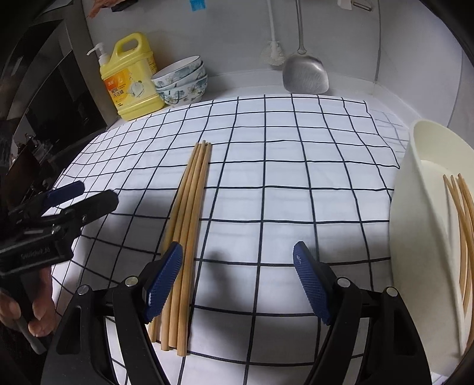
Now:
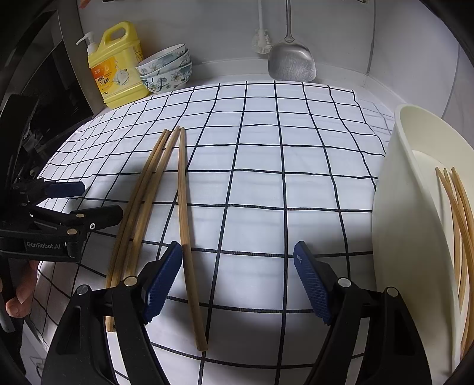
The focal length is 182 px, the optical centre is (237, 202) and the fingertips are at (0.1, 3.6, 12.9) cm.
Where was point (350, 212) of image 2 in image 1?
[370, 223]
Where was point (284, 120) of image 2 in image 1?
[304, 135]
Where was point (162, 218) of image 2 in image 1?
[201, 234]
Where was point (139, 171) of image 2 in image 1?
[168, 187]
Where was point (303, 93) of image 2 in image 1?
[319, 106]
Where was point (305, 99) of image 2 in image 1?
[321, 112]
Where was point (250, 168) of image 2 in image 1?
[279, 184]
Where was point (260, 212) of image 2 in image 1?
[292, 226]
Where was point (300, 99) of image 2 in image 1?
[317, 113]
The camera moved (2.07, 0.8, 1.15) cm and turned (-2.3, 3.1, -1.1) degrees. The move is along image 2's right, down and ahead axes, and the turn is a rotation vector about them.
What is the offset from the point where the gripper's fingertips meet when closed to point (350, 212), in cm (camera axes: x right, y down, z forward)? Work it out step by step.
Match in image 1: (370, 223)
Lens distortion: too large to triangulate
Estimated depth ≈ 13.1 cm
Right of the camera ≈ 9.4 cm
Down from the camera ≈ 0.9 cm
Offset = (right, down, depth) − fingertips = (9.4, 0.9, 13.1) − (0.1, 3.6, 12.9) = (9.3, -2.7, 0.2) cm
Between the fingers? no
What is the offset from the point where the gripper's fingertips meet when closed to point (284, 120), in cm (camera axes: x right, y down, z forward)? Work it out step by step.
Match in image 1: (304, 135)
Lens distortion: too large to triangulate
Estimated depth ≈ 21.0 cm
Right of the camera ≈ 5.9 cm
Down from the camera ≈ -10.4 cm
Offset = (right, down, depth) − fingertips = (5.9, -10.4, 21.0) − (0.1, 3.6, 12.9) = (5.8, -14.0, 8.1) cm
Between the fingers? no
